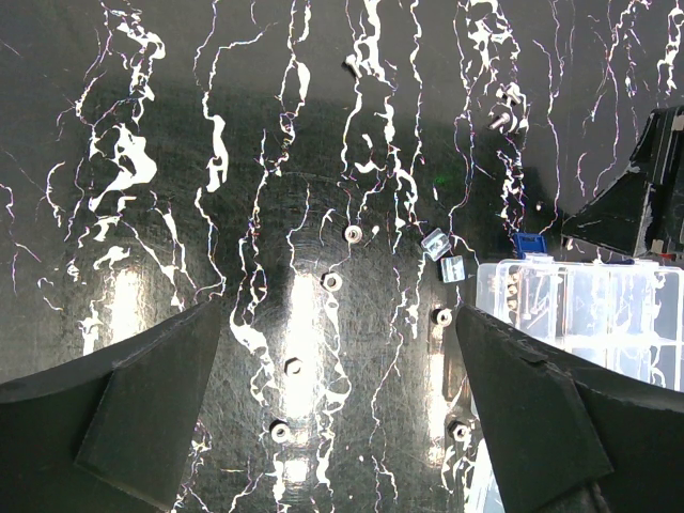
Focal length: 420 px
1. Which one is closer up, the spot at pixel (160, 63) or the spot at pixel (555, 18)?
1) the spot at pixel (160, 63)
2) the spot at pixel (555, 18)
1
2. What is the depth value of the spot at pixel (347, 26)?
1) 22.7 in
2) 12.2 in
2
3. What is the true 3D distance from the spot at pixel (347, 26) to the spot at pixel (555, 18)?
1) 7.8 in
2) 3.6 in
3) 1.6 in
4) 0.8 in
1
